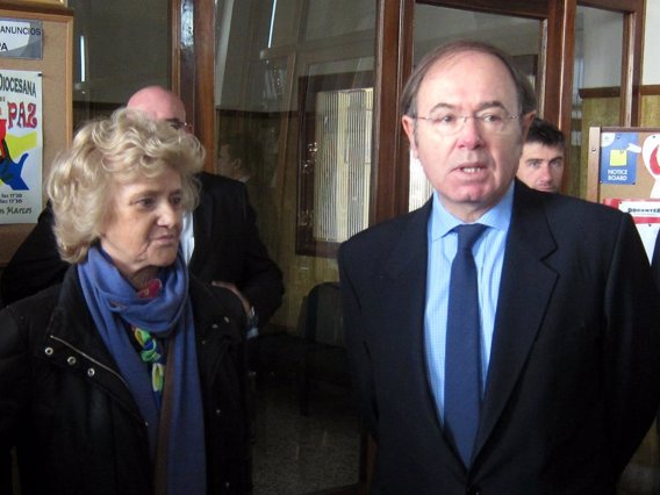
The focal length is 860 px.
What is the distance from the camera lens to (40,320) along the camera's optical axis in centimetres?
172

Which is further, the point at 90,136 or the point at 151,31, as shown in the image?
the point at 151,31

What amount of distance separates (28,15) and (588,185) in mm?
2548

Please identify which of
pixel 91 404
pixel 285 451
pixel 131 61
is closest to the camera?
pixel 91 404

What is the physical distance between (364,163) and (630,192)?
124 cm

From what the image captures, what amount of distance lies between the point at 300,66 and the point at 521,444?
2.25 metres

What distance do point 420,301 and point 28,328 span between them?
793mm

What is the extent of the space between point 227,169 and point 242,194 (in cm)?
34

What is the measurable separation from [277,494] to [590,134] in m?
2.15

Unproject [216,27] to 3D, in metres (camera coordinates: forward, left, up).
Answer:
(3.23, 0.43, 0.83)

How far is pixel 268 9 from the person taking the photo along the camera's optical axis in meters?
3.45

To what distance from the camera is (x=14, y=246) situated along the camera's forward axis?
278cm

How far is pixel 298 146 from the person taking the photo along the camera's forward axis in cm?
362

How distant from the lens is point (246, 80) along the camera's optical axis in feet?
11.0

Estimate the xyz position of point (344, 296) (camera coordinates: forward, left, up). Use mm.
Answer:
(2065, -35, -118)

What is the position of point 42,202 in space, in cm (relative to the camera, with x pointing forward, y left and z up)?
(283, 95, 15)

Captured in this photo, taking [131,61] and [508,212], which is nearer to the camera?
[508,212]

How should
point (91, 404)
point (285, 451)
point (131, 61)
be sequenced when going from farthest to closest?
point (285, 451) → point (131, 61) → point (91, 404)

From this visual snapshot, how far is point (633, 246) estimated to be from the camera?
5.84 ft

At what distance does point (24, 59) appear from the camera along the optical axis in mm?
2745

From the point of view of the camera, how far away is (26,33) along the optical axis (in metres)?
2.74

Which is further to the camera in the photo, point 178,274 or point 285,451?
point 285,451

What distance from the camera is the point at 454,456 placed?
1.70m
